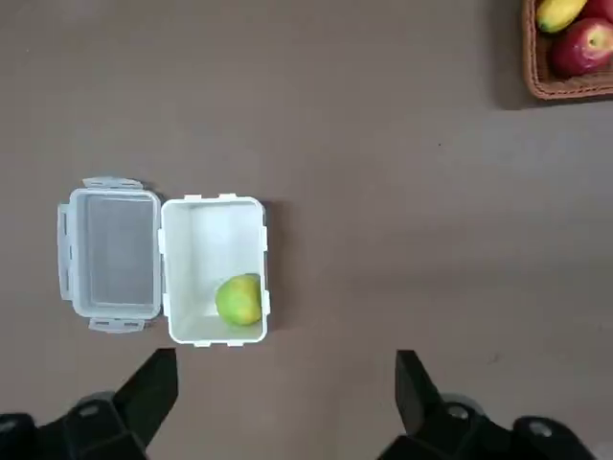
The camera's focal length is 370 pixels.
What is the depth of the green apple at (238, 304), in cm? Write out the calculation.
Real span: about 7.8 cm
Opposite edges: (237, 276), (239, 325)
Apparent span = sqrt((239 - 237)^2 + (325 - 276)^2) = 49 px
Distance from the camera = focal length * real span / apparent span = 370 * 7.8 / 49 = 58.9 cm
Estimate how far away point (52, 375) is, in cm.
67.3
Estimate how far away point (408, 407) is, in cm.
11.9
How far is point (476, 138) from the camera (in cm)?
62.8
